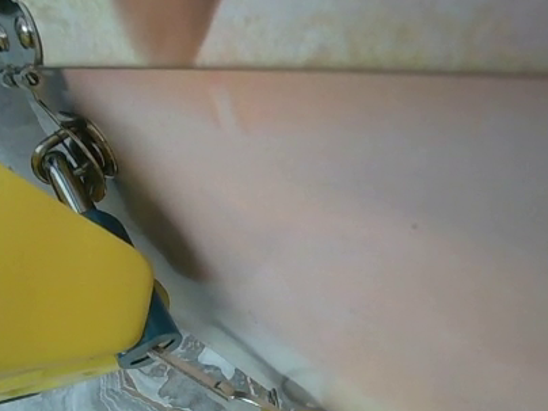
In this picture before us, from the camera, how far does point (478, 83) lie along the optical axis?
0.126 feet

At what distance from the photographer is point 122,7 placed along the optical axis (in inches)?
2.50

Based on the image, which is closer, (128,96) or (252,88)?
(252,88)

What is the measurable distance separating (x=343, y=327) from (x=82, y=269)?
39mm

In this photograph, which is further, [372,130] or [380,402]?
[380,402]

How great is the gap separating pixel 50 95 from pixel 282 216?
2.27 inches

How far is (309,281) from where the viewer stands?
68 millimetres

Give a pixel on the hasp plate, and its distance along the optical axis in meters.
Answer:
(11,26), 0.092 meters

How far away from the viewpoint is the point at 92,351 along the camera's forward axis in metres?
0.08

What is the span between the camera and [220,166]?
0.07 metres

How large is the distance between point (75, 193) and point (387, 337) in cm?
6.0

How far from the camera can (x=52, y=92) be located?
0.10 meters

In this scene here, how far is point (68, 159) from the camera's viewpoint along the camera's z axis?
0.308 ft

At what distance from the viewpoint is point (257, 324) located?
0.290 feet

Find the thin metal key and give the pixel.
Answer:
(209, 379)

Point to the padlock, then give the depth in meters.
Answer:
[156,320], 0.088 meters

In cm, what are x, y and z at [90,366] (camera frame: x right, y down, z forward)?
(-3.0, 2.7, 8.6)

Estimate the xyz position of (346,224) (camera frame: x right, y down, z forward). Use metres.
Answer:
(0.008, 0.002, 0.057)

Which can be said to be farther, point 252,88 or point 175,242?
point 175,242

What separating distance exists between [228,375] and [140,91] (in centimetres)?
16.8
